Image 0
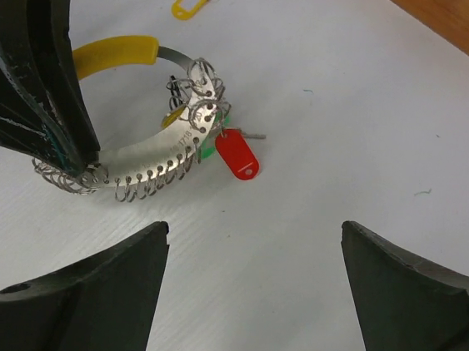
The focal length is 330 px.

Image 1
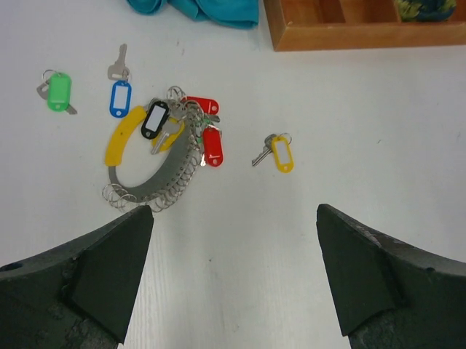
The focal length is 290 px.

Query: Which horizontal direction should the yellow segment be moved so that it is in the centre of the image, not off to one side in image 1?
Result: Right.
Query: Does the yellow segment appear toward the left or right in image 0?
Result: Left.
